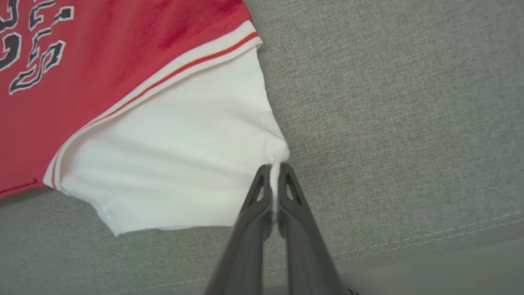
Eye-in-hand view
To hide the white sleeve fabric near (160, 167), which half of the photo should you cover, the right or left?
left
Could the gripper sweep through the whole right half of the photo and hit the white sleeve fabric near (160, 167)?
no
